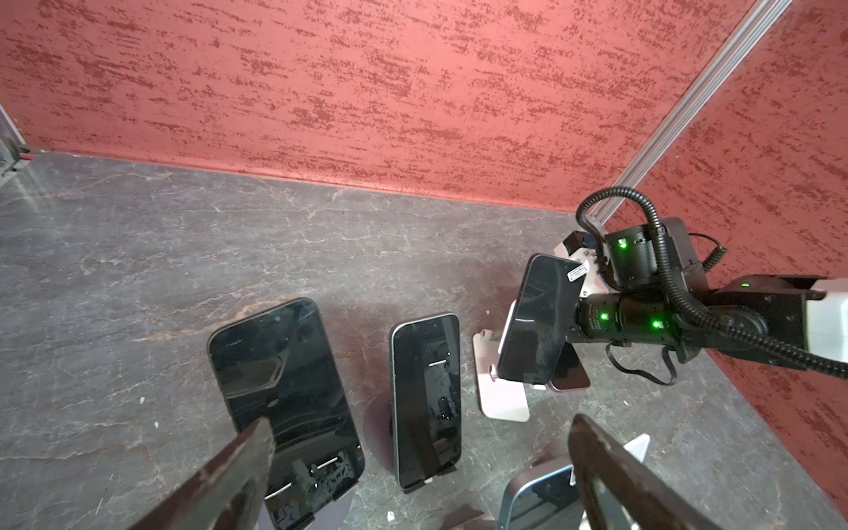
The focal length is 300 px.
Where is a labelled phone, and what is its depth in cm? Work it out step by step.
Location: (540, 323)
Edge pixels: (540, 384), (565, 259)
Apparent size = √((565 − 540)² + (384 − 259)²) = 127 px
Real size ≈ 14.7 cm
Distance = focal length × real size ÷ apparent size = 300 × 14.7 ÷ 127 = 34.7 cm
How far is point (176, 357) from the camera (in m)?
0.317
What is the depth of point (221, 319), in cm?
35.7
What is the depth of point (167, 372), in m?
0.306
